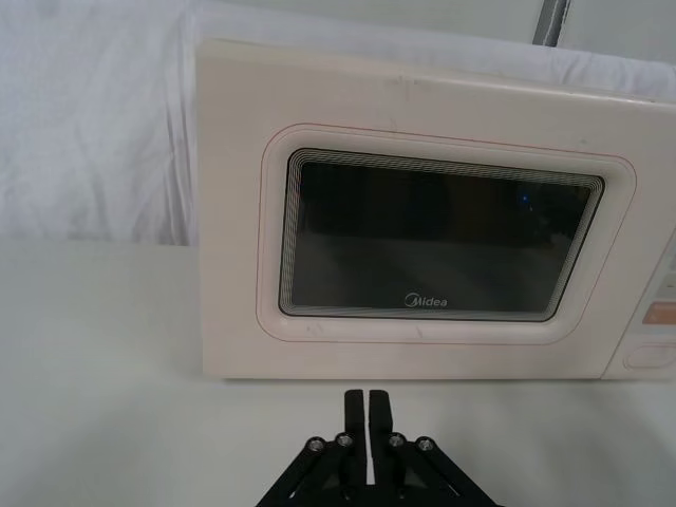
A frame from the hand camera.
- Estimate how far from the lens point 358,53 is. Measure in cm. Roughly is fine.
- 55 centimetres
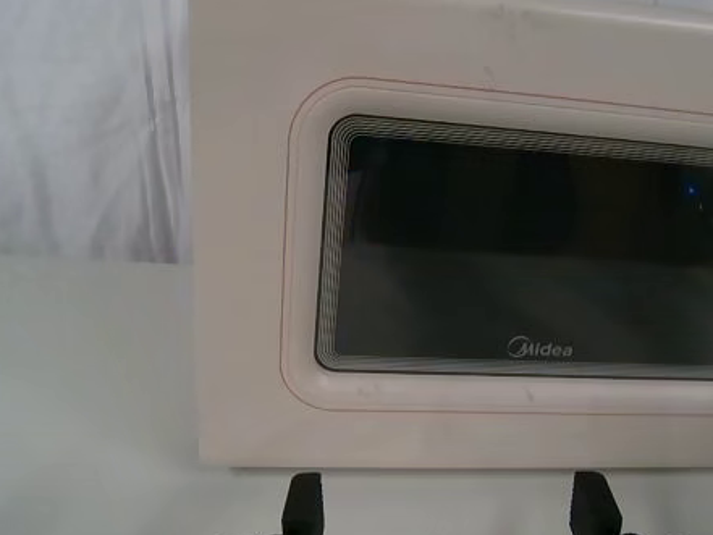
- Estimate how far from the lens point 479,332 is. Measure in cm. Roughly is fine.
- 31 centimetres
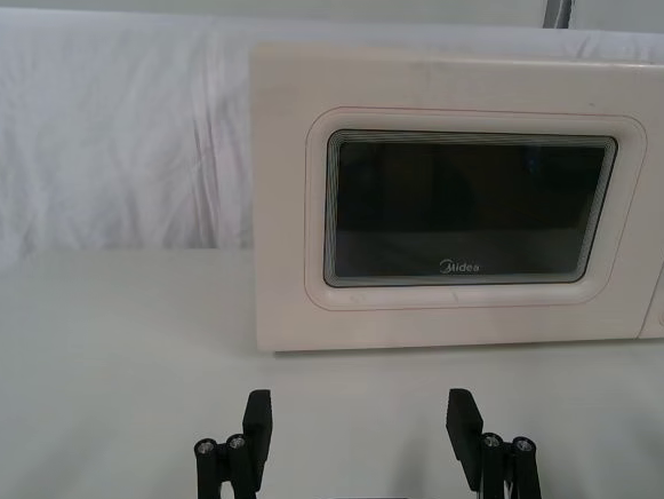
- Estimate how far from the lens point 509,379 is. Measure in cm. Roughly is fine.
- 37 centimetres
